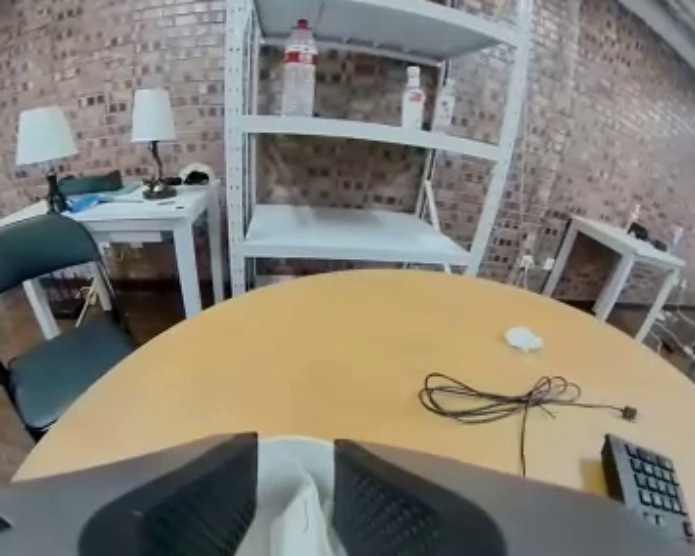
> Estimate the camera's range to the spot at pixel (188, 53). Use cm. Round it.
~112 cm
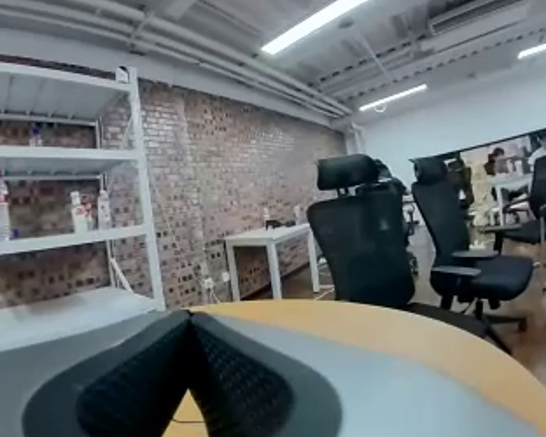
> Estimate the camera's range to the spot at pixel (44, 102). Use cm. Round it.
~104 cm
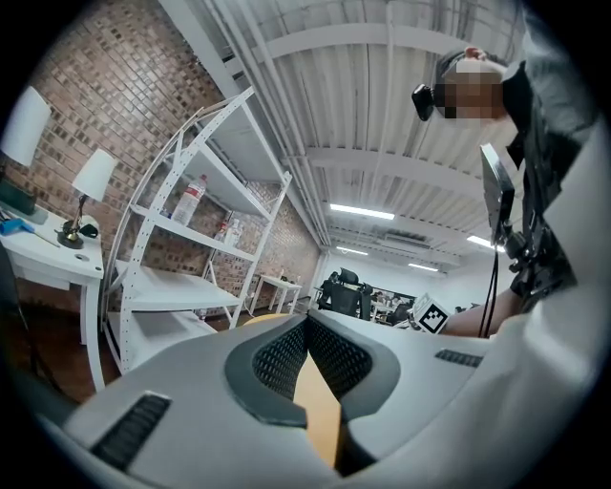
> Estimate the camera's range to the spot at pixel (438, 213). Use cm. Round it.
~236 cm
